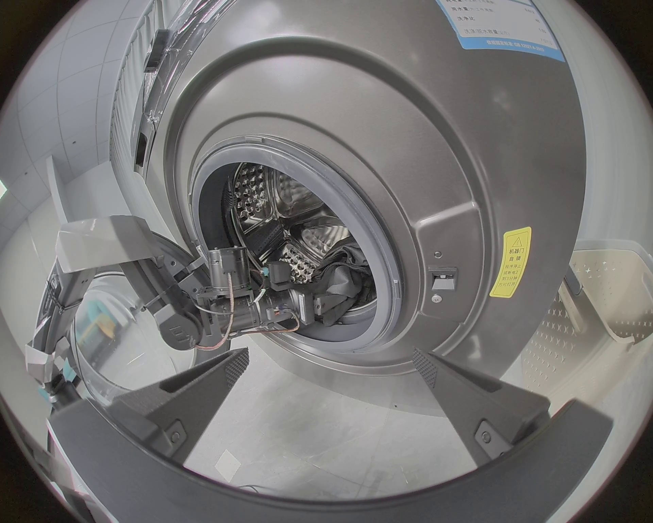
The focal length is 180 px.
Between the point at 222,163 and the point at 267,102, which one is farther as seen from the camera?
the point at 222,163

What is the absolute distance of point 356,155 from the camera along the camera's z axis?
0.322 feet

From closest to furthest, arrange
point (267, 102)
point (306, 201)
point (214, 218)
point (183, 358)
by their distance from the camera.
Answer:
point (267, 102) → point (214, 218) → point (183, 358) → point (306, 201)

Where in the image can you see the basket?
[612,300]

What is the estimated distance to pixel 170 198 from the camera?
0.237 metres

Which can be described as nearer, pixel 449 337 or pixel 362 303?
pixel 449 337

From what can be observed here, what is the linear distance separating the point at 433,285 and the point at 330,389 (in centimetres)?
52.3

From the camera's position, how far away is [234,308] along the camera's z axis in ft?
0.702

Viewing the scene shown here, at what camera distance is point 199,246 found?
0.297m

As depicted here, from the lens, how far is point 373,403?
39.2cm

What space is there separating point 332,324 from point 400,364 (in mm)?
125

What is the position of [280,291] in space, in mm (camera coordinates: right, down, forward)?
(-67, 43, 252)

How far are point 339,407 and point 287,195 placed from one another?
2.149ft

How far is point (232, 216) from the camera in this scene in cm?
30.2

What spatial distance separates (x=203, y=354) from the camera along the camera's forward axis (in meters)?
0.317

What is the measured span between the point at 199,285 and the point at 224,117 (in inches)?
11.88

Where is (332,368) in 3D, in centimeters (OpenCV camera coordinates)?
(1.3, 21.5, 32.2)

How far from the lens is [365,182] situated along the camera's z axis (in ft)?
0.350
